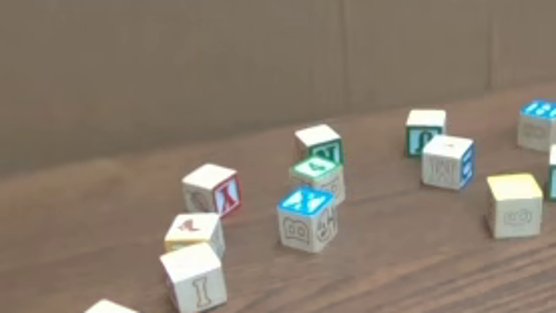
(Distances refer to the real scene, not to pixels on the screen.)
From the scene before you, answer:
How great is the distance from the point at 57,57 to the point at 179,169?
0.499 ft

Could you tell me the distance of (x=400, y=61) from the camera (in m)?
0.641

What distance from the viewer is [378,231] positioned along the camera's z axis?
45.0 cm

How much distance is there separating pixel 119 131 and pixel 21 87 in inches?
3.76

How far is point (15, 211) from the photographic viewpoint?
1.781ft

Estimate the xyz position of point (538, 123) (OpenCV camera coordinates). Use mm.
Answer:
(211, -26, 524)

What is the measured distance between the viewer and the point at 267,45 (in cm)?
61.7

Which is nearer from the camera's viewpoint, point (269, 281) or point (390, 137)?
point (269, 281)

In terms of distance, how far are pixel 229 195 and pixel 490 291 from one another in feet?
0.670

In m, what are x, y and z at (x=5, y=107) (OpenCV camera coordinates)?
(-0.251, -0.045, 0.609)

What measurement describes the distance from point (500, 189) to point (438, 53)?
253 millimetres

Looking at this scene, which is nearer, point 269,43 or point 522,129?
point 522,129

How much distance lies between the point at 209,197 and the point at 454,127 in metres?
0.244

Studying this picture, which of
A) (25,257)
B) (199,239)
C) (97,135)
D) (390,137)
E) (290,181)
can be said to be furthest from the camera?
(97,135)

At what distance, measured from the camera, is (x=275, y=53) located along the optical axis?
0.622m

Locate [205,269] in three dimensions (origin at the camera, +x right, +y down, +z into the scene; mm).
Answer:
(-43, 67, 383)

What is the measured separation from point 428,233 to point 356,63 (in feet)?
0.794

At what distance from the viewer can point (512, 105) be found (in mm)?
622

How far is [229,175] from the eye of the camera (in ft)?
1.604

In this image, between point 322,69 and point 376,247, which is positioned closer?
point 376,247

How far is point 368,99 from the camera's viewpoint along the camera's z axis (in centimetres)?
65.4

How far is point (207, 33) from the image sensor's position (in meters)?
0.606

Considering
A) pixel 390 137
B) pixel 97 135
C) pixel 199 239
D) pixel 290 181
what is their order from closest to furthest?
pixel 199 239 < pixel 290 181 < pixel 390 137 < pixel 97 135
